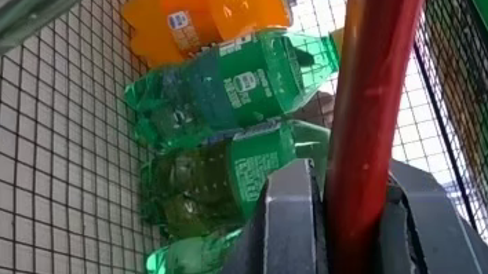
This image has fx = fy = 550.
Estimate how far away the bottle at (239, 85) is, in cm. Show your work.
Physical size ≈ 5.9 cm
Edge pixels: (226, 43), (252, 125)
Size in the image = √((252 − 226)² + (125 − 43)²) = 86 px
Distance = focal length × physical size / size in the image = 550 × 5.9 / 86 = 37.7 cm
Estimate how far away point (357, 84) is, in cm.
6.6
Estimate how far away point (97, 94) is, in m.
0.36
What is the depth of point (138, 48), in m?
0.43
